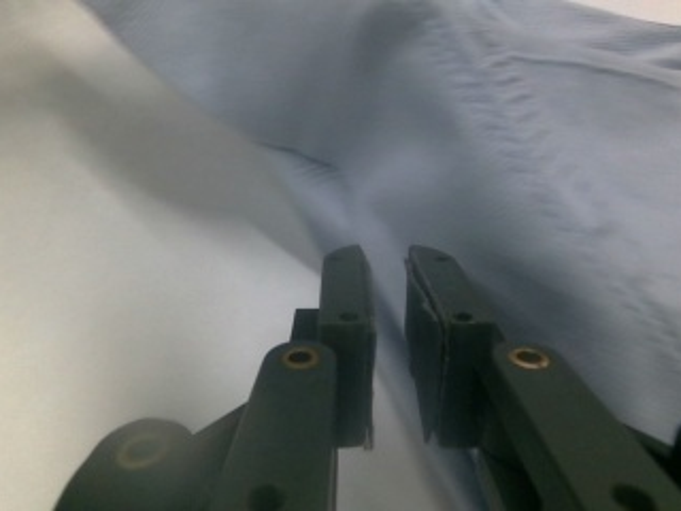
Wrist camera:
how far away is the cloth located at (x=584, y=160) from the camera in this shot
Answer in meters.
The cloth located at (x=584, y=160) sits about 0.165 m away.
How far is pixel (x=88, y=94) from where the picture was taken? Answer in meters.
Estimated at 0.229 m.
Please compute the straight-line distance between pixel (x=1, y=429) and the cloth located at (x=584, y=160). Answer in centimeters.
Approximately 20.6 cm.
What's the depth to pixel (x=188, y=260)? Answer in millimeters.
Its depth is about 167 mm.
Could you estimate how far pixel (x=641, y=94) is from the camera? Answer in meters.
I'd say 0.191 m.
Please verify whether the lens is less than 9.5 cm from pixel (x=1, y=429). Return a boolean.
False
